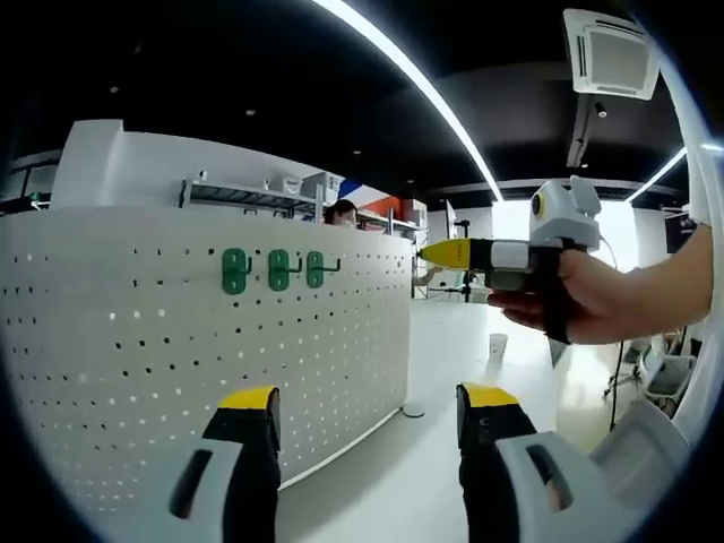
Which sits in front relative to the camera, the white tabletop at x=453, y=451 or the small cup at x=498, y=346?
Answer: the white tabletop
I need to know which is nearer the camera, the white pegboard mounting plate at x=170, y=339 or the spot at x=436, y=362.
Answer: the white pegboard mounting plate at x=170, y=339
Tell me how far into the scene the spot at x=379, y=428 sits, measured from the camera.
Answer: 40.8 cm
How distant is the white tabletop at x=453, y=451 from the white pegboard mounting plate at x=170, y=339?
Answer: 44.0 cm
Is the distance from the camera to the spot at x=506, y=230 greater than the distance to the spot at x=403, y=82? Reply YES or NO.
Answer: YES
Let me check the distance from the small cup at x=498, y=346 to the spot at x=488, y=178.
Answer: 377.8 cm
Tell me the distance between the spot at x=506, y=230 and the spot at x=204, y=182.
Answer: 548.6 cm
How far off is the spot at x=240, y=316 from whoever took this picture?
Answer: 21.1 cm
